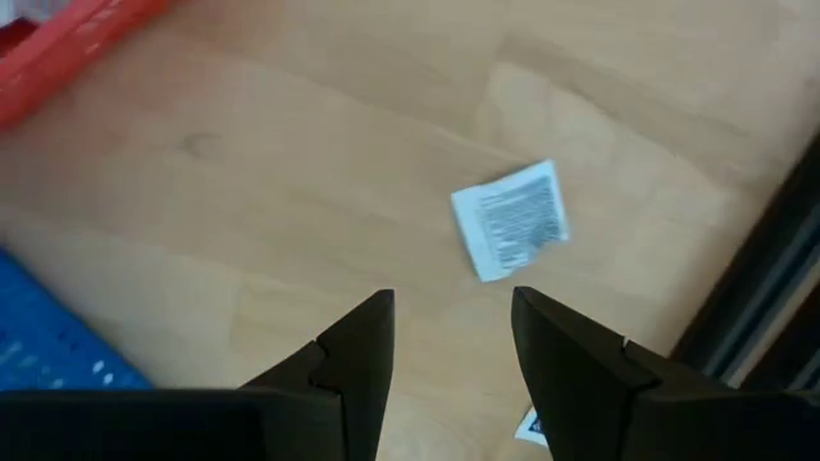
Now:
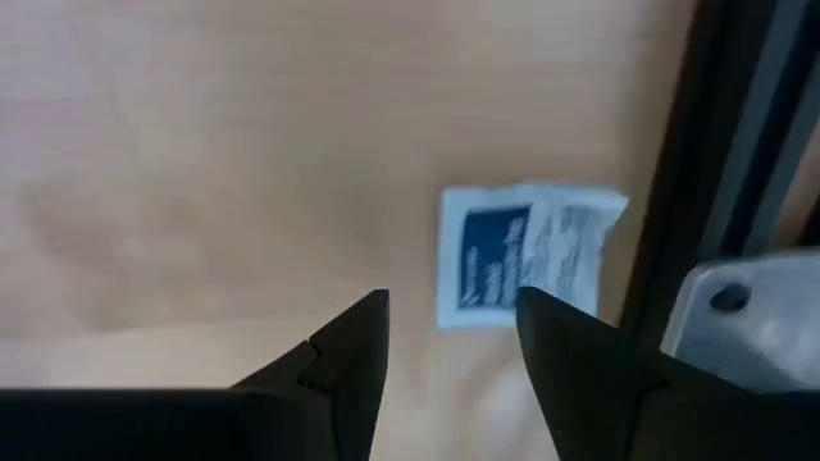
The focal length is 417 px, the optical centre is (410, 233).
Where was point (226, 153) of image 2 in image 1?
[467, 323]
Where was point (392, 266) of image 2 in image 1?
[504, 395]
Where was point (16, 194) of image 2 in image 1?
hidden
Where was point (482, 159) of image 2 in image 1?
hidden
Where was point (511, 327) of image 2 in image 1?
[541, 445]
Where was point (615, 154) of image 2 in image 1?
hidden
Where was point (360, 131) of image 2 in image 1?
hidden
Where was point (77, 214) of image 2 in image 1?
hidden
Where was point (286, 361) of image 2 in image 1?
on the gripper
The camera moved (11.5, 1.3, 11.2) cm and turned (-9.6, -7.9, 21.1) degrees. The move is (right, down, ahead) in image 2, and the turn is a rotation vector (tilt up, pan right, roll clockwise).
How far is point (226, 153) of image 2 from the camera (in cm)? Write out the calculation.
Match in image 1: (467, 323)
Lens distortion: small
Without the rotation = (467, 323) rotated by (9.6, 7.9, -21.1) degrees = (541, 218)
Disparity in x = 541 - 226 = 315 px
Pixels from centre = 541 - 410 = 131 px
Depth = (focal length × move right - pixels from centre × move ahead) / disparity = (417 × 11.5 - 131 × 11.2) / 315 = (4795.5 - 1467.2) / 315 = 3328.3 / 315 = 10.6 cm
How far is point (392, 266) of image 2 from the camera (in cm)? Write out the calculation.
Match in image 1: (504, 395)
Lens distortion: small
Without the rotation = (504, 395) rotated by (9.6, 7.9, -21.1) degrees = (601, 272)
Disparity in x = 601 - 392 = 209 px
Pixels from centre = 601 - 410 = 191 px
Depth = (focal length × move right - pixels from centre × move ahead) / disparity = (417 × 11.5 - 191 × 11.2) / 209 = (4795.5 - 2139.2) / 209 = 2656.3 / 209 = 12.7 cm
